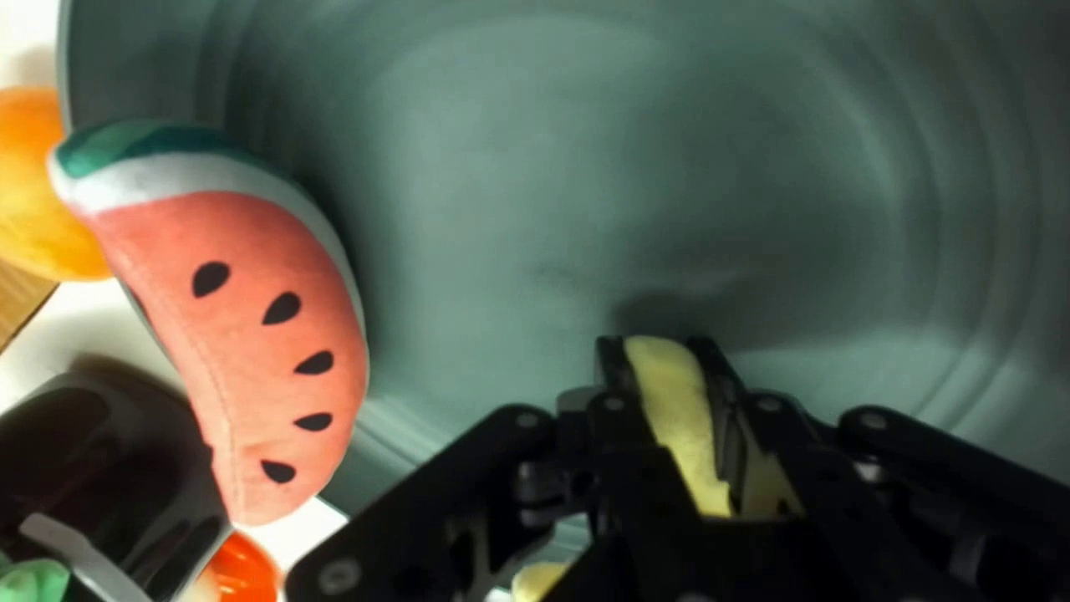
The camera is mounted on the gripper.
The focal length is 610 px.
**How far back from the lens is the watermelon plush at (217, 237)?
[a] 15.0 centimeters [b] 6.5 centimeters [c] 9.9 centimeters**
[a]

